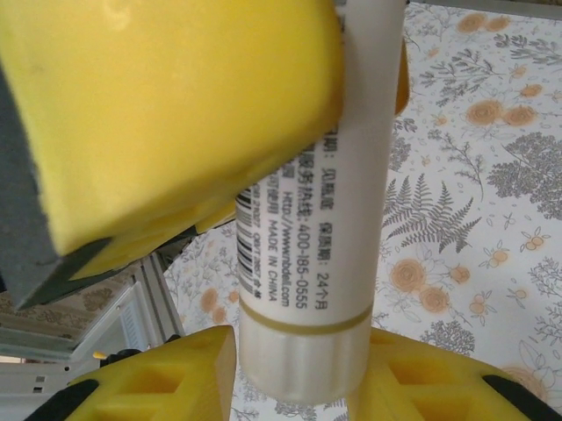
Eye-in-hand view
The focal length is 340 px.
The glue stick @ x=329, y=194 is how far from the camera?
A: 89 millimeters B: 24 millimeters C: 171 millimeters D: 46 millimeters
D
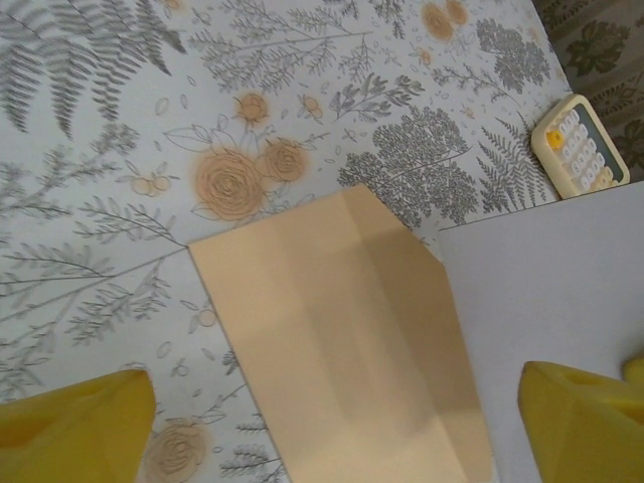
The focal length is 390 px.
The letter @ x=543, y=292 is how far from the camera?
A: 166 millimeters B: 82 millimeters
A
